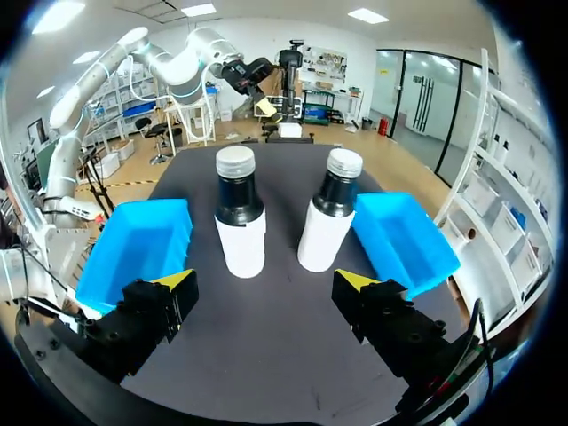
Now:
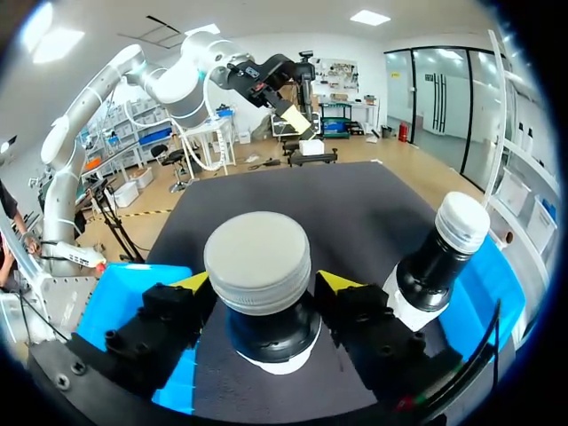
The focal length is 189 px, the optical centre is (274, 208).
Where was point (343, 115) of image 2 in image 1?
[325, 103]
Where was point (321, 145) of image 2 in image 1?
[299, 129]
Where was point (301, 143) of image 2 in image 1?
[280, 125]
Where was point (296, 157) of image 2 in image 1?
[274, 138]
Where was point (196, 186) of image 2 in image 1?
[183, 154]
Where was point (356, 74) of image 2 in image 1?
[344, 65]
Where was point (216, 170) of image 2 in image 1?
[198, 144]
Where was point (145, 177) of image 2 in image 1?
[127, 150]
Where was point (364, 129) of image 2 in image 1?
[344, 118]
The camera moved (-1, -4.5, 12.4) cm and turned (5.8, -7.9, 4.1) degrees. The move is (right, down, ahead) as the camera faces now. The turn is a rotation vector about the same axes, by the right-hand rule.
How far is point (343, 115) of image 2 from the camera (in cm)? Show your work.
Match in image 1: (325, 103)
Lens distortion: too large to triangulate
Estimated depth ≈ 358.1 cm
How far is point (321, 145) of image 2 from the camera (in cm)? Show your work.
Match in image 1: (299, 129)
Lens distortion: too large to triangulate
Estimated depth ≈ 228.2 cm
